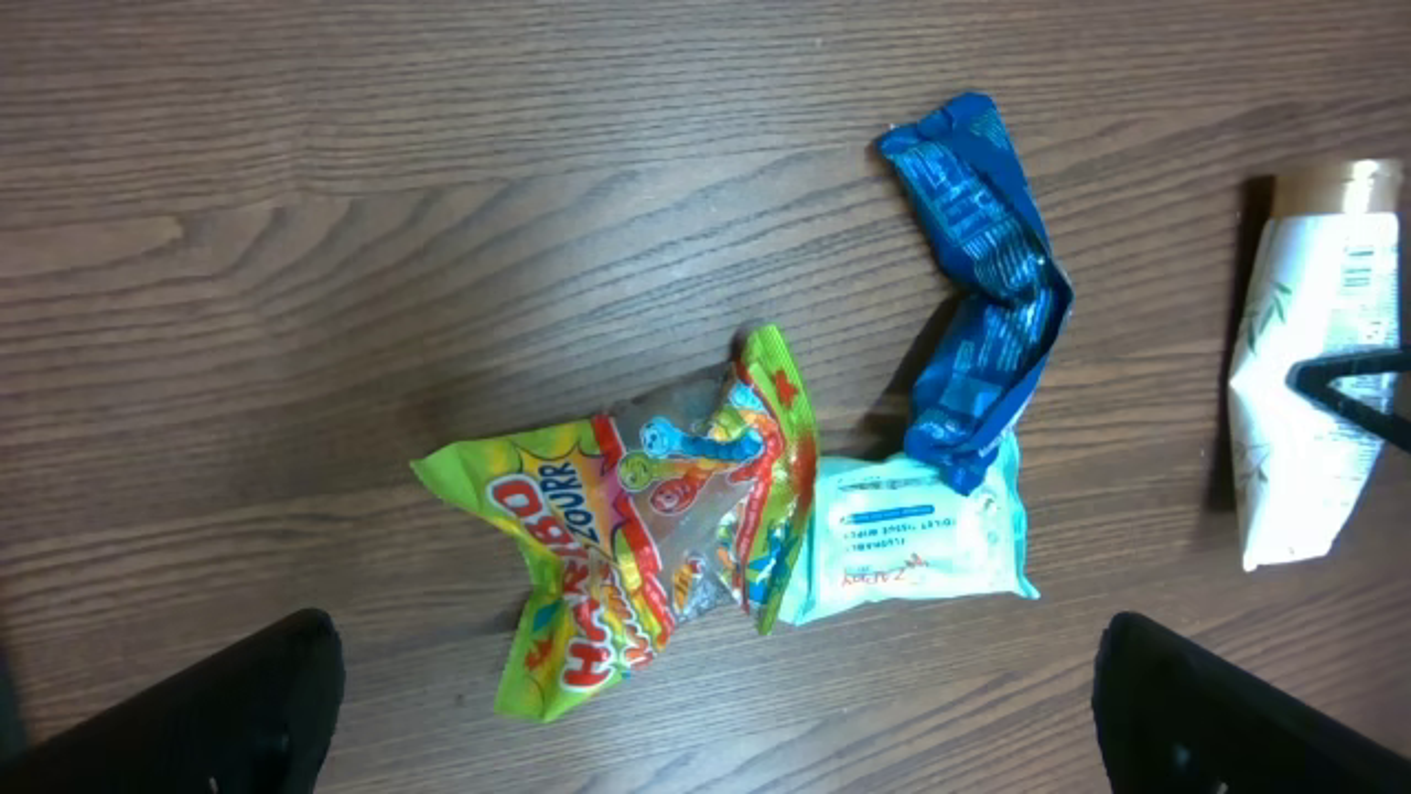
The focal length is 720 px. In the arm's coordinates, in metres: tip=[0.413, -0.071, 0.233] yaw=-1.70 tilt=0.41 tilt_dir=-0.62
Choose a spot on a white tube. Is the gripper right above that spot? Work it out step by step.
White tube: pixel (1319, 307)
Going straight down, the gripper lands at: (607, 431)
Gap right in the picture ≈ 0.351 m
Gap up in the picture ≈ 0.057 m
Picture right, in the arm's axes = (cos(yaw), sin(yaw)) = (cos(-1.70), sin(-1.70)) = (-0.129, -0.992)
Picture up, in the arm's axes = (-sin(yaw), cos(yaw)) = (0.992, -0.129)
Move = gap right × picture right + gap up × picture up = 0.351 × (-0.129, -0.992) + 0.057 × (0.992, -0.129) = (0.011, -0.356) m
New position = tip + move = (0.413, -0.071) + (0.011, -0.356) = (0.424, -0.427) m
Distance to move = √(0.011² + (-0.356)²) = 0.356 m
Lined up (within 0.02 m)? 0.356 ≥ 0.02, so no
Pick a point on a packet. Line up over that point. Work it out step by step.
Packet: pixel (909, 541)
Going straight down, the gripper lands at: (607, 431)
Gap right in the picture ≈ 0.139 m
Gap up in the picture ≈ -0.056 m
Picture right, in the arm's axes = (cos(yaw), sin(yaw)) = (cos(-1.70), sin(-1.70)) = (-0.129, -0.992)
Picture up, in the arm's axes = (-sin(yaw), cos(yaw)) = (0.992, -0.129)
Move = gap right × picture right + gap up × picture up = 0.139 × (-0.129, -0.992) + (-0.056) × (0.992, -0.129) = (-0.073, -0.131) m
New position = tip + move = (0.413, -0.071) + (-0.073, -0.131) = (0.340, -0.202) m
Distance to move = √((-0.073)² + (-0.131)²) = 0.150 m
Lined up before the move (within 0.02 m)? 0.150 ≥ 0.02, so no
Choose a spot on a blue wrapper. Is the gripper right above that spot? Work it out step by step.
Blue wrapper: pixel (953, 155)
Going straight down, the gripper lands at: (607, 431)
Gap right in the picture ≈ 0.152 m
Gap up in the picture ≈ 0.120 m
Picture right, in the arm's axes = (cos(yaw), sin(yaw)) = (cos(-1.70), sin(-1.70)) = (-0.129, -0.992)
Picture up, in the arm's axes = (-sin(yaw), cos(yaw)) = (0.992, -0.129)
Move = gap right × picture right + gap up × picture up = 0.152 × (-0.129, -0.992) + 0.120 × (0.992, -0.129) = (0.099, -0.166) m
New position = tip + move = (0.413, -0.071) + (0.099, -0.166) = (0.512, -0.237) m
Distance to move = √(0.099² + (-0.166)²) = 0.193 m
Lined up (within 0.02 m)? 0.193 ≥ 0.02, so no
